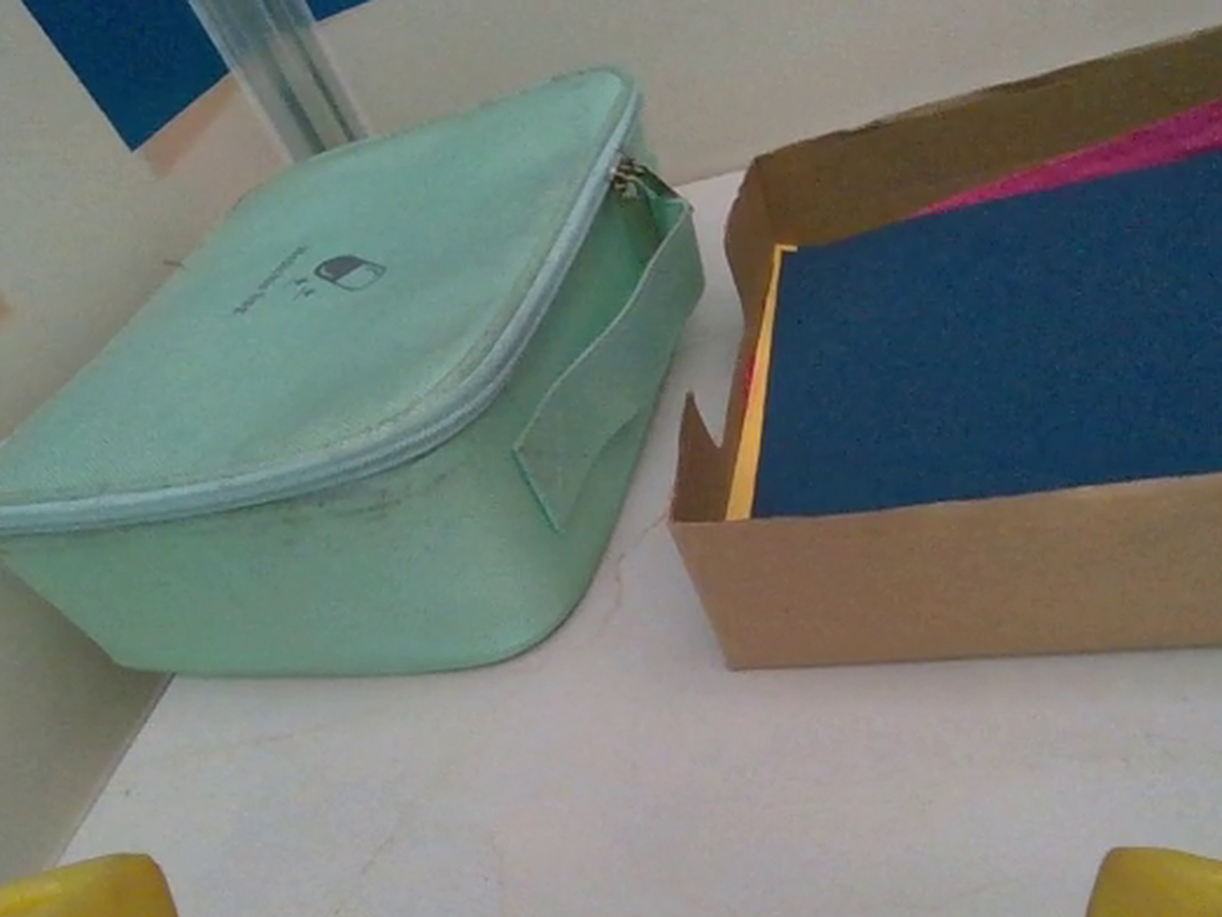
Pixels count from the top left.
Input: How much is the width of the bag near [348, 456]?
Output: 0.268 metres
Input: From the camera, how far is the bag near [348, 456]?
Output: 0.244 metres
